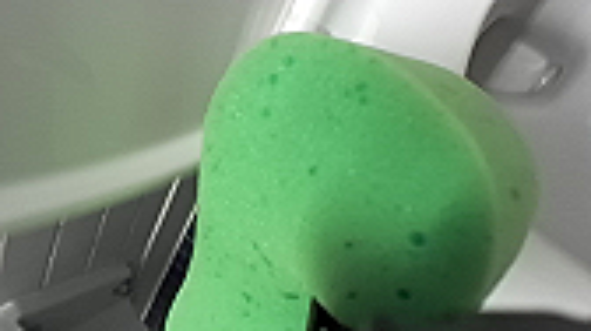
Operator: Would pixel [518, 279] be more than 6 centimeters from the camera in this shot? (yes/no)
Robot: Yes.
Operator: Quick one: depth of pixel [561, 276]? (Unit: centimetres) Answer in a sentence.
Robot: I'd say 13.4 centimeters.
